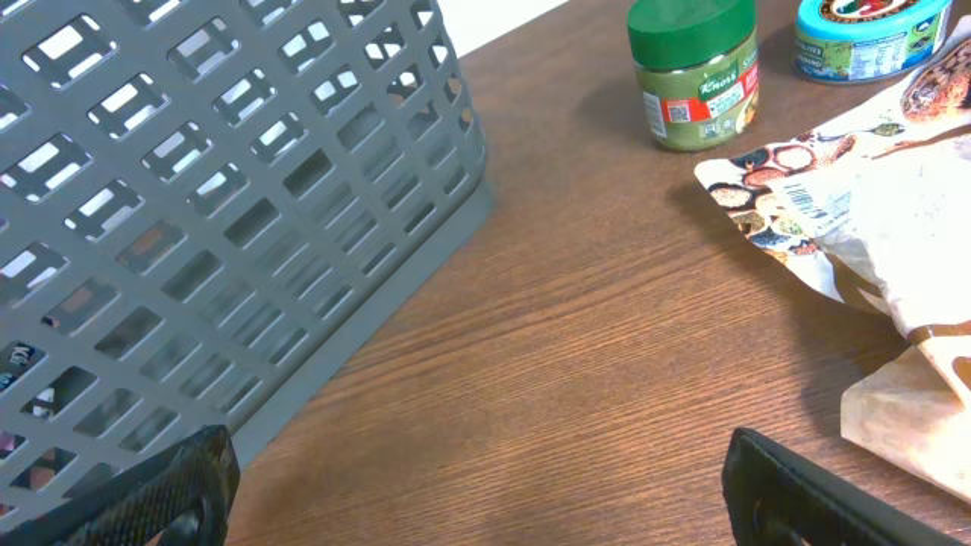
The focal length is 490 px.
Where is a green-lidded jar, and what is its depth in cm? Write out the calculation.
Position in the image: (692, 35)
Endpoints: (637, 75), (757, 75)
Size in the image = 757 − 637 = 120 px
True size ≈ 6.7 cm
Distance from the camera = focal length × true size ÷ size in the image = 490 × 6.7 ÷ 120 = 27.4 cm
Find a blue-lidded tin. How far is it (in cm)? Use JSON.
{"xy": [865, 38], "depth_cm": 27.3}
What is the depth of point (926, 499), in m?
0.17
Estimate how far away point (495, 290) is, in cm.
31.2
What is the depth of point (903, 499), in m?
0.17
